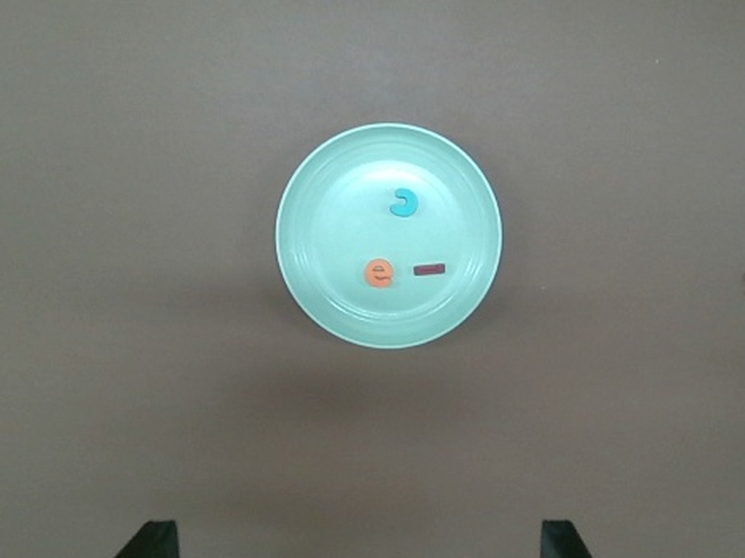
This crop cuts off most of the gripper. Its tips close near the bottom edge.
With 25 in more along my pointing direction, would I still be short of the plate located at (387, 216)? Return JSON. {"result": false}
